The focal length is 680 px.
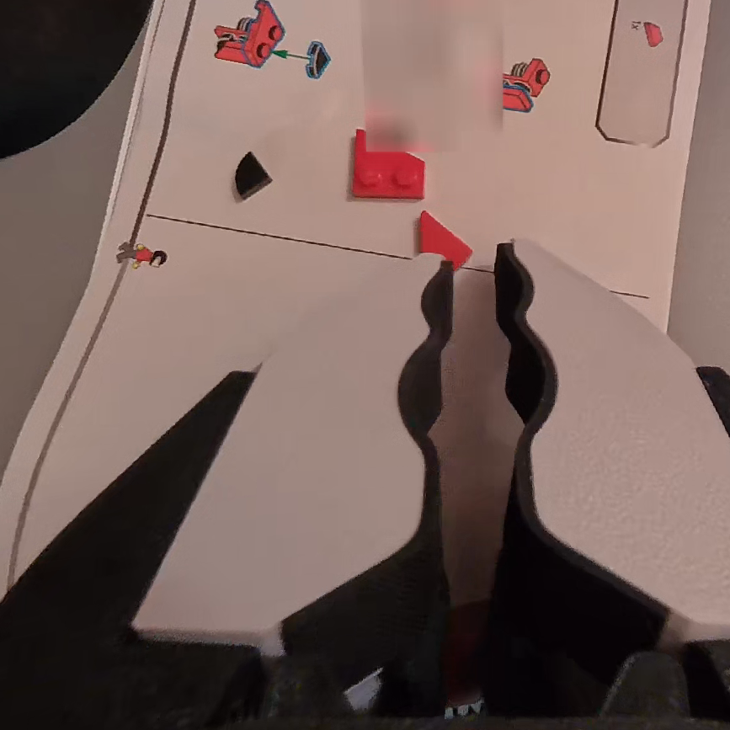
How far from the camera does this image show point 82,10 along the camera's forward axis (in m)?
0.16

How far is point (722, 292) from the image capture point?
0.14m

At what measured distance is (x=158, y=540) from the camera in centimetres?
7.8

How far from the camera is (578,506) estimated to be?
7.4 cm

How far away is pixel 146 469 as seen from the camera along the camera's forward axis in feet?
0.29

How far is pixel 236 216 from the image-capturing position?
0.527 feet

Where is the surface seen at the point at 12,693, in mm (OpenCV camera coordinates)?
(-29, 27, 68)

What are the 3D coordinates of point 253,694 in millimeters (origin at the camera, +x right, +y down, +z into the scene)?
(-9, 29, 67)

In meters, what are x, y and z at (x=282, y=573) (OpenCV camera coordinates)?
(-0.007, 0.020, 0.073)

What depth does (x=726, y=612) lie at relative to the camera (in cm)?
6.1

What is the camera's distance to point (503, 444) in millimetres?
143

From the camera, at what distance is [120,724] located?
0.06m
